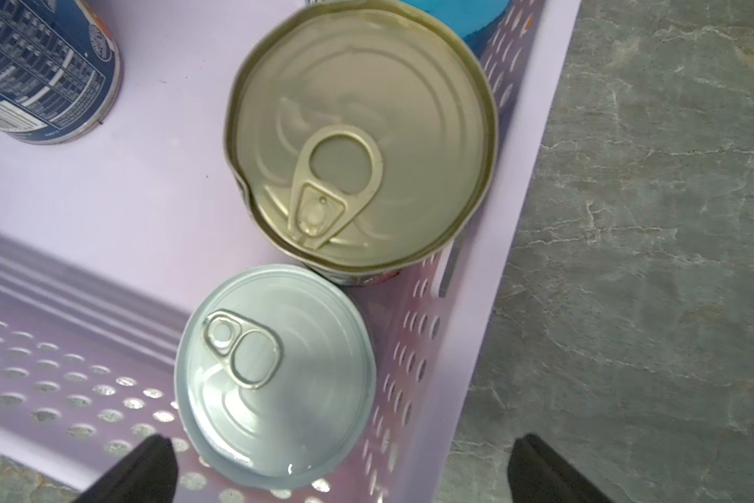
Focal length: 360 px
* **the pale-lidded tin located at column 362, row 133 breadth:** 2.9 inches
